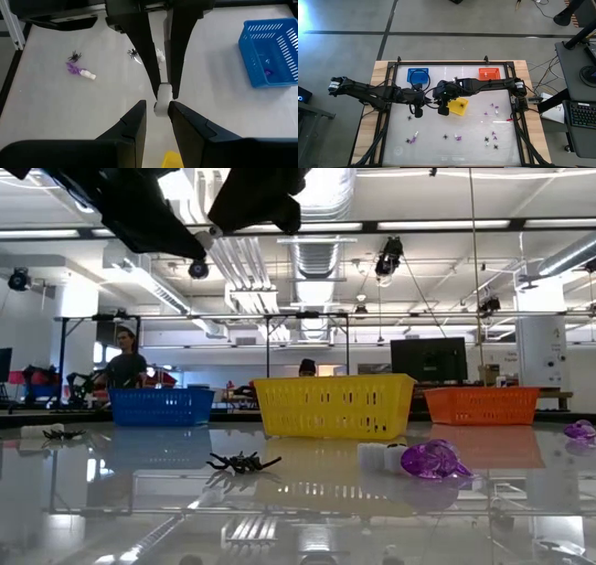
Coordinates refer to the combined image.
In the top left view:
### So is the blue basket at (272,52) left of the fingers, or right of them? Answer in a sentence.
With respect to the fingers, the blue basket at (272,52) is located on the right.

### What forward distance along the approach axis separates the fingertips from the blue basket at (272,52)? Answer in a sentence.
In the pointing direction, the distance still to close between the jaws and the blue basket at (272,52) is 26.7 cm.

